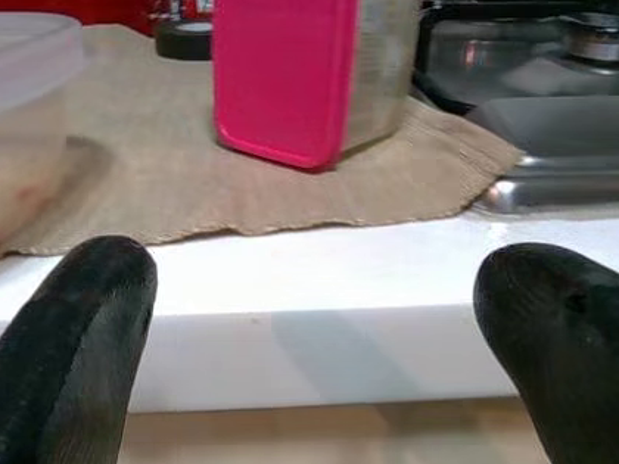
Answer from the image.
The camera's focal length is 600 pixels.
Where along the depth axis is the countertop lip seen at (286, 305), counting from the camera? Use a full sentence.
The camera is separated from the countertop lip seen at (286, 305) by 16.2 cm.
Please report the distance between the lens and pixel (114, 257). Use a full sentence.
From the viewpoint of this photo, pixel (114, 257) is 8.6 cm away.
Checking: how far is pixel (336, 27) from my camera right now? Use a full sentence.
Pixel (336, 27) sits 21.0 cm from the camera.
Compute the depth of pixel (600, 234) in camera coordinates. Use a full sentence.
The estimated depth of pixel (600, 234) from the camera is 19.7 cm.
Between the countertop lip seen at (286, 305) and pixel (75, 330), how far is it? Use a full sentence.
Taking depth into account, pixel (75, 330) and the countertop lip seen at (286, 305) are 9.8 cm apart.
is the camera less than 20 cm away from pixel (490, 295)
Yes
